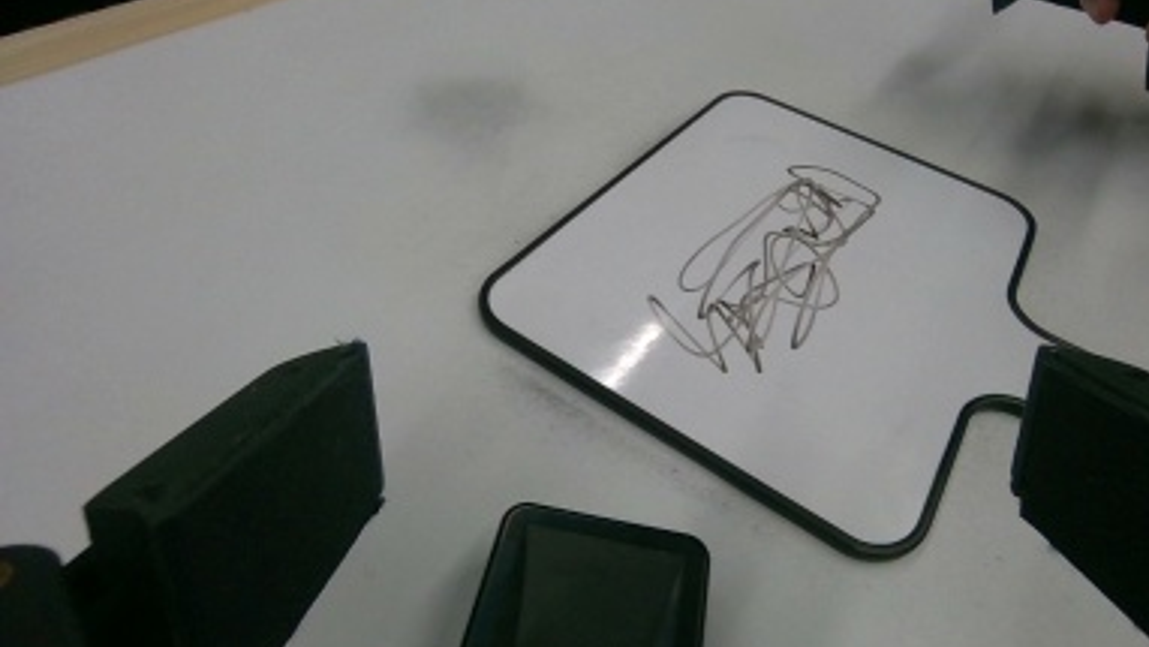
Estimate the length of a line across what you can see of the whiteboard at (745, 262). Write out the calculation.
Actual size ≈ 16.3 cm
Endpoints: (612, 180), (973, 404)
Size in the image = √((973 - 612)² + (404 - 180)²) = 425 px
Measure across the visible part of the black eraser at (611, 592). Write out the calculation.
Actual size ≈ 4.8 cm
Endpoints: (479, 592), (705, 592)
Size in the image = 705 - 479 = 226 px
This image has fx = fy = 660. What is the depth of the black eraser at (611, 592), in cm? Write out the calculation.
Depth = focal length · actual size / size in the image = 660 · 4.8 / 226 = 14.0 cm
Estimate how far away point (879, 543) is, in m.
0.181
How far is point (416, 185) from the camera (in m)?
0.272
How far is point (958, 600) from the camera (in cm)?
17.6
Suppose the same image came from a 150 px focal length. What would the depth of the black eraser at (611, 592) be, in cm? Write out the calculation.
Depth = focal length · actual size / size in the image = 150 · 4.8 / 226 = 3.2 cm
